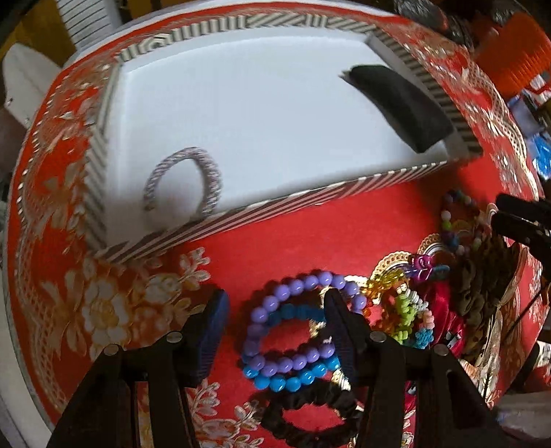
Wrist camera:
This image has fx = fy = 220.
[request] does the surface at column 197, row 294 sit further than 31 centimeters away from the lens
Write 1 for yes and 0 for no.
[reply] 0
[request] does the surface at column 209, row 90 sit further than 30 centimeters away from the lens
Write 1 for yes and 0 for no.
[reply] 0
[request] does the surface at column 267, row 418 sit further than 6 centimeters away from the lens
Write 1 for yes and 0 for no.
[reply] 1
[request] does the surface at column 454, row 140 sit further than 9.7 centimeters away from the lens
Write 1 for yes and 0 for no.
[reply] 1
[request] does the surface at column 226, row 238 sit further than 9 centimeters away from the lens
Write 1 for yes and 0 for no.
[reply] 1
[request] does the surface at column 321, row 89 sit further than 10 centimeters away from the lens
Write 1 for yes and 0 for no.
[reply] 1
